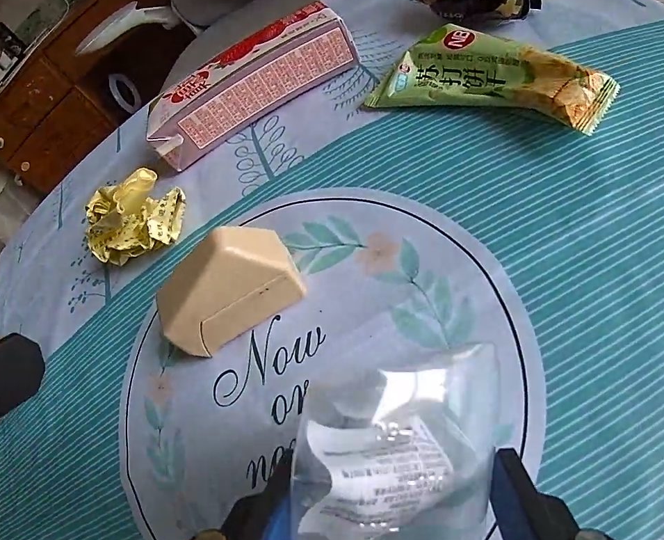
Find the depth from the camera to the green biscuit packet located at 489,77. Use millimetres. About 197 mm.
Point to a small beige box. 228,296
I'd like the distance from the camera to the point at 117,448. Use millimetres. About 194 mm.
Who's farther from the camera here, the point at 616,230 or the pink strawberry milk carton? The pink strawberry milk carton.
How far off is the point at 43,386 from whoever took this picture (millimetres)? About 246 mm.
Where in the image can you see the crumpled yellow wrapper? 138,216
